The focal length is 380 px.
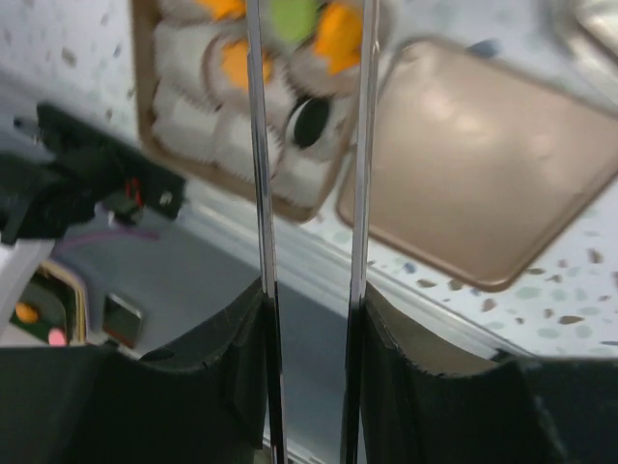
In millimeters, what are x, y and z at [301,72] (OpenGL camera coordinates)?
(-12, 129, -297)

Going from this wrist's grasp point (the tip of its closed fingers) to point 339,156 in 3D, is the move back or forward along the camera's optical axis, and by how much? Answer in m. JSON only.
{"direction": "forward", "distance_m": 0.175}

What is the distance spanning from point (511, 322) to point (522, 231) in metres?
0.116

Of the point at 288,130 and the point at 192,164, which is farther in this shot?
the point at 192,164

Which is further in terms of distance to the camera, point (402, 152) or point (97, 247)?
point (97, 247)

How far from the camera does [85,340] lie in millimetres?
761

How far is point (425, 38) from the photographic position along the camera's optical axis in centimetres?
27.1

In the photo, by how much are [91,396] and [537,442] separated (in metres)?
0.037

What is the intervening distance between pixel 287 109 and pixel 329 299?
24.0cm

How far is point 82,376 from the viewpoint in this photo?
3.2 cm

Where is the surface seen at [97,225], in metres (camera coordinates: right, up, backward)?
(-0.324, 0.018, -0.556)

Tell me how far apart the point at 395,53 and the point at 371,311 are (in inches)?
9.64

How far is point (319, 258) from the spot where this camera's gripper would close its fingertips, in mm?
288

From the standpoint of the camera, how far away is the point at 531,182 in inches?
11.99

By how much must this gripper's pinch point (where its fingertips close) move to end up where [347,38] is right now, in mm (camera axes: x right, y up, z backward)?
(23, 156, -112)

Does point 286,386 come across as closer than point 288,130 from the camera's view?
No

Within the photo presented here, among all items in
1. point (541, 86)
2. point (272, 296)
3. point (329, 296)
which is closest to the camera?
point (272, 296)

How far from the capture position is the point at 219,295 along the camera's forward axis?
54.2 centimetres

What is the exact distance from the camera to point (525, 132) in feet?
0.936

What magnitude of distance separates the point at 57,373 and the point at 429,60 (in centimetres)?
30.4

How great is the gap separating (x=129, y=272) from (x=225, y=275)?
0.191m

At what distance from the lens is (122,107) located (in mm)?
412

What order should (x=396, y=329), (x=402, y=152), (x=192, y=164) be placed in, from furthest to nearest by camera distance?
1. (x=192, y=164)
2. (x=402, y=152)
3. (x=396, y=329)

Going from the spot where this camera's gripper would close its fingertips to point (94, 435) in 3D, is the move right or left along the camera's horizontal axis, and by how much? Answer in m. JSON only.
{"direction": "left", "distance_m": 0.018}

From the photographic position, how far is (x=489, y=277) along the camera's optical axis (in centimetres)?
37.1

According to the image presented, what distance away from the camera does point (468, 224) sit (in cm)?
34.7

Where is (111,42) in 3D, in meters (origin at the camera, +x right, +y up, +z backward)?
(-0.201, 0.192, -0.368)
